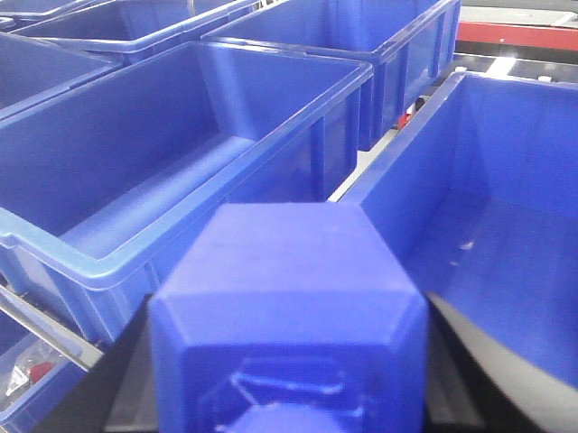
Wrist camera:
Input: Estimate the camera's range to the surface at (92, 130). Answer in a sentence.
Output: The distance from the camera to the surface at (92, 130) comes out to 66.1 centimetres.
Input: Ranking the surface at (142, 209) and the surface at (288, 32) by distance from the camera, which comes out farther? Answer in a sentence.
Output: Of the surface at (142, 209) and the surface at (288, 32), the more remote from the camera is the surface at (288, 32).
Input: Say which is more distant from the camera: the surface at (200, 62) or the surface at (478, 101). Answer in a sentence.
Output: Given the surface at (200, 62) and the surface at (478, 101), the farther one from the lens is the surface at (200, 62).
